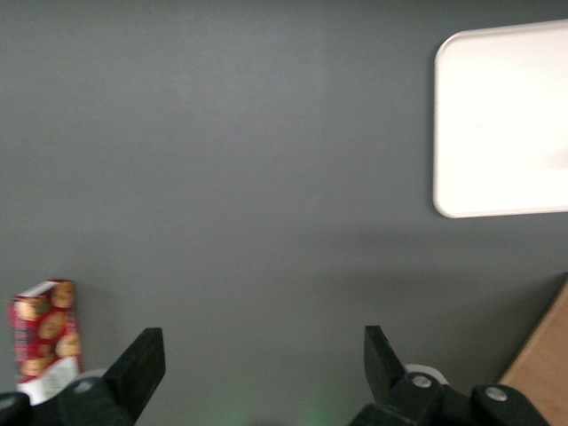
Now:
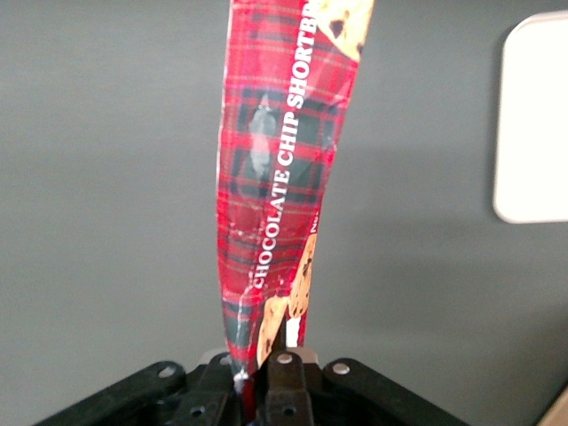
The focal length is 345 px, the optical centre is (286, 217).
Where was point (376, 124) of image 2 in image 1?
[326, 129]
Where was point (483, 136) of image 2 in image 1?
[422, 139]
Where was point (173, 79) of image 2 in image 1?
[138, 88]
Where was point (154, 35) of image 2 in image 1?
[119, 47]
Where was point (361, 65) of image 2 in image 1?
[309, 75]
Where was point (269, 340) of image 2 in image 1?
moved
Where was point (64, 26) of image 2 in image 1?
[33, 38]
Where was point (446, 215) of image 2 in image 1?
[393, 212]
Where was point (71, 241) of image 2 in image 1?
[42, 242]
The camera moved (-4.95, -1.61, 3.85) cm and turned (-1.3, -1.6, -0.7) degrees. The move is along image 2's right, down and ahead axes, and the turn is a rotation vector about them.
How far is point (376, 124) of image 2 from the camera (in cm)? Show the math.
Match in image 1: (326, 129)
Lens distortion: small
Without the rotation = (326, 129) rotated by (1.3, 1.6, 0.7) degrees = (337, 121)
Disparity in x = 337 - 376 = -39 px
Pixels from centre = 337 - 286 = 51 px
Depth = (focal length * move right - pixels from centre * move ahead) / disparity = (345 * (-4.95) - 51 * 3.85) / (-39) = (-1707.75 - 196.35) / (-39) = -1904.1 / (-39) = 48.8 cm
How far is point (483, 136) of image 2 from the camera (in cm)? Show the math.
Match in image 1: (422, 139)
Lens distortion: small
Without the rotation = (422, 139) rotated by (1.3, 1.6, 0.7) degrees = (435, 132)
Disparity in x = 435 - 483 = -48 px
Pixels from centre = 435 - 286 = 149 px
Depth = (focal length * move right - pixels from centre * move ahead) / disparity = (345 * (-4.95) - 149 * 3.85) / (-48) = (-1707.75 - 573.65) / (-48) = -2281.4 / (-48) = 47.5 cm
